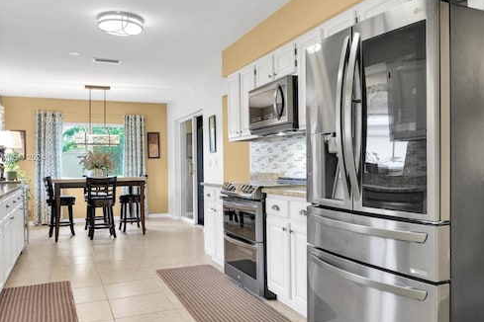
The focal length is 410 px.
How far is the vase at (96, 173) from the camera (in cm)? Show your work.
Edges: (85, 173), (107, 173)
Physical span: about 40.6 cm
Span in pixels = 107 - 85 = 22 px
Distance from the camera = focal length * physical span / span in pixels = 410 * 40.6 / 22 = 756.6 cm
